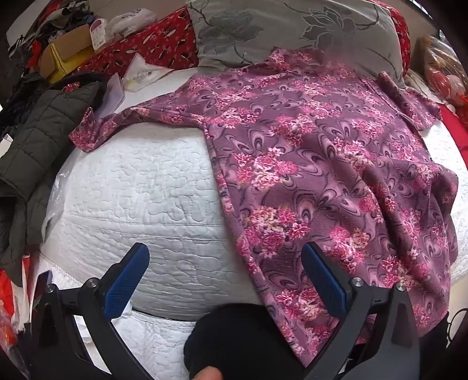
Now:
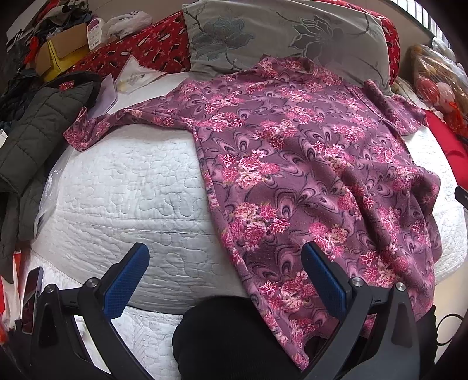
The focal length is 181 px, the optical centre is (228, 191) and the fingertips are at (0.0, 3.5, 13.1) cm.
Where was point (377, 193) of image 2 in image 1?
[398, 193]
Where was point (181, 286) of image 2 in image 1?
[193, 293]
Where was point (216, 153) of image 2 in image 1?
[229, 151]
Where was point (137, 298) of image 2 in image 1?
[148, 304]
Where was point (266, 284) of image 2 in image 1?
[283, 292]
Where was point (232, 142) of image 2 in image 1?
[246, 139]
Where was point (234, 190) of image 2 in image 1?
[250, 192]
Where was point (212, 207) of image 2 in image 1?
[226, 211]
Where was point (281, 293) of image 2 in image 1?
[299, 301]
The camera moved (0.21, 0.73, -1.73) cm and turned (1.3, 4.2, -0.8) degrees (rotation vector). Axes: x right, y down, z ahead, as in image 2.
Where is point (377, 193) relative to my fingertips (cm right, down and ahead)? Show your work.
Same point in image 1: (398, 193)
Lens distortion: too large to triangulate
Depth by eye ≈ 20.1 cm
Right of the camera ≈ 21.9 cm
Down from the camera ≈ 0.2 cm
From the fingertips = (right, down, depth) − fingertips = (21.9, 0.2, 20.1) − (0.0, 3.5, 13.1) = (21.9, -3.3, 7.0) cm
If I closed now, would that point be between the fingertips? no
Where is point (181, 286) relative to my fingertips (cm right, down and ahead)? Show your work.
Same point in image 1: (193, 293)
Lens distortion: too large to triangulate
Depth by eye ≈ 20.4 cm
Right of the camera ≈ -6.1 cm
Down from the camera ≈ 12.1 cm
From the fingertips = (right, down, depth) − fingertips = (-6.1, 12.1, 20.4) − (0.0, 3.5, 13.1) = (-6.1, 8.6, 7.3) cm
If I closed now, would that point be between the fingertips? no
